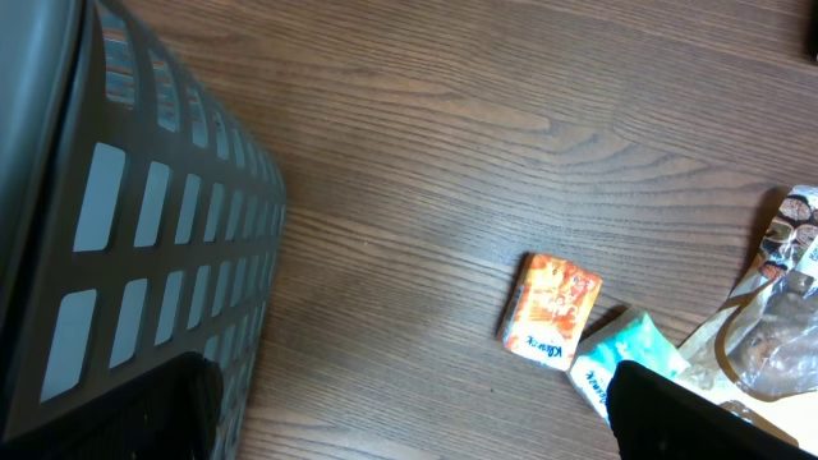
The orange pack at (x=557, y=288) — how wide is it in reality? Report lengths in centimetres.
5.5 centimeters

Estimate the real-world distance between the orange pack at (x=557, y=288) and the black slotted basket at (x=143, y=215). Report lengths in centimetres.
26.6 centimeters

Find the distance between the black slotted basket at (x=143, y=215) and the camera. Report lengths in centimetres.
12.2 centimeters

